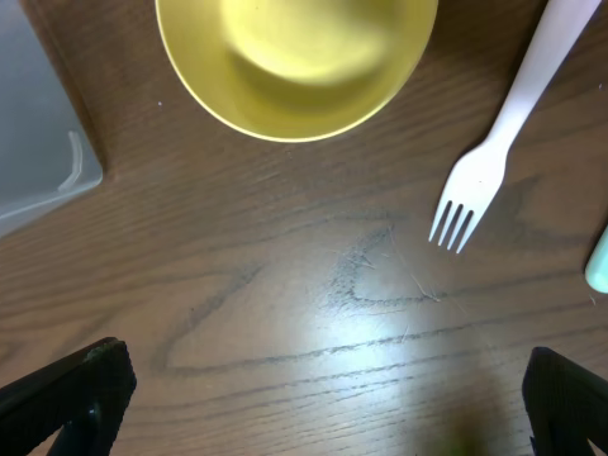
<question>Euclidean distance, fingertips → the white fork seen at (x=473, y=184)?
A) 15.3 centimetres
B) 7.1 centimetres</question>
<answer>A</answer>
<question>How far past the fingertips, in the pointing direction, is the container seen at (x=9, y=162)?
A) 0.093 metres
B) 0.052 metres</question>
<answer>A</answer>
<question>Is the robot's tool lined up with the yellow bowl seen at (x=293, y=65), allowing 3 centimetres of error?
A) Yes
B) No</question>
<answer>B</answer>
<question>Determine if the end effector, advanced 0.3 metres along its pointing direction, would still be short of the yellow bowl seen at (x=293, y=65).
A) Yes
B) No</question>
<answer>B</answer>
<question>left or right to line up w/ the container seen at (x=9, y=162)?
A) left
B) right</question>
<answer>A</answer>
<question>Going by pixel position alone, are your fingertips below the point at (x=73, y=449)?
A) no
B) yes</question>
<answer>A</answer>
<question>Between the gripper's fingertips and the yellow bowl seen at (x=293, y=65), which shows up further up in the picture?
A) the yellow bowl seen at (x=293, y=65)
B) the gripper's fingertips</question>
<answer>A</answer>
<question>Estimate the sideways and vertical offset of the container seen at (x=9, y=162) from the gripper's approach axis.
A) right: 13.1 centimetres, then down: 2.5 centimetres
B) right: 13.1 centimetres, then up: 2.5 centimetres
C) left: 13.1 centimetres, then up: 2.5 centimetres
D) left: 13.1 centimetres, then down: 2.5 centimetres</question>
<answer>C</answer>
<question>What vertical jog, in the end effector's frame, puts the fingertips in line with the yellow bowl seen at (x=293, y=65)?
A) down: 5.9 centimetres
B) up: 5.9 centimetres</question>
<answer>B</answer>
